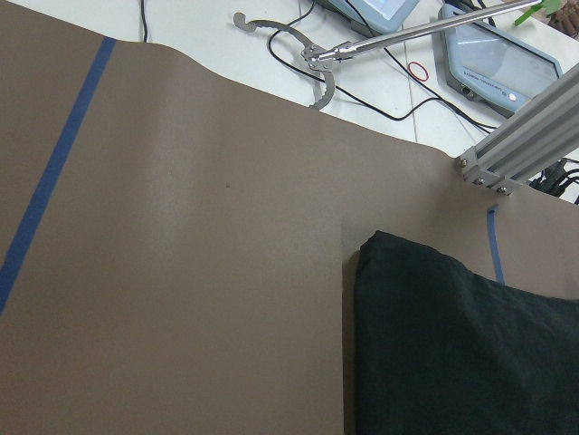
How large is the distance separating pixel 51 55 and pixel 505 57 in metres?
0.803

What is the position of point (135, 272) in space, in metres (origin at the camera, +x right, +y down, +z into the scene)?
(-0.102, 0.035, 0.278)

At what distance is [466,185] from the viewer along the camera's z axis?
0.452m

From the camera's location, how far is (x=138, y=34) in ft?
1.700

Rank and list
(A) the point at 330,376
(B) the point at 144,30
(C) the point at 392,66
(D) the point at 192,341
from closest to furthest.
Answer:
(D) the point at 192,341, (A) the point at 330,376, (B) the point at 144,30, (C) the point at 392,66

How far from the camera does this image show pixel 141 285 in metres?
0.276

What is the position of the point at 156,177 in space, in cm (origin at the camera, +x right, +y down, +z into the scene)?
(-10.0, -3.2, 31.6)

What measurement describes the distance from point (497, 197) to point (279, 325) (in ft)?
1.004

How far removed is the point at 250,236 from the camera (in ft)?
1.063

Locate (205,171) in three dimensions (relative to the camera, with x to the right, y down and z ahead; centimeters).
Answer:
(-6.7, -3.8, 33.5)

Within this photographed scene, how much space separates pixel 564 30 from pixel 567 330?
105.1cm

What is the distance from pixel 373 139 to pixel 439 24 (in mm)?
411

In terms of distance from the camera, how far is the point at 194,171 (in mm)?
331

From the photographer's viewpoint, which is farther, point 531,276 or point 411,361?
point 531,276

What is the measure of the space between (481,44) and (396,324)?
2.259ft

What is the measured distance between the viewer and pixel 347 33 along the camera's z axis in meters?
0.691

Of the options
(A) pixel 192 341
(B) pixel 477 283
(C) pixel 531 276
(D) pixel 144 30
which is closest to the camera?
(A) pixel 192 341

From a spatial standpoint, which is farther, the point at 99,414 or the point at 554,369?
the point at 554,369

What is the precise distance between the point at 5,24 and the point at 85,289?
226 mm

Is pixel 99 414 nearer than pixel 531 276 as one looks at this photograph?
Yes

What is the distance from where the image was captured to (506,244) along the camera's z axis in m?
0.437

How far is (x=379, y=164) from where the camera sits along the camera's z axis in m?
0.419

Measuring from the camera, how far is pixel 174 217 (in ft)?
1.005
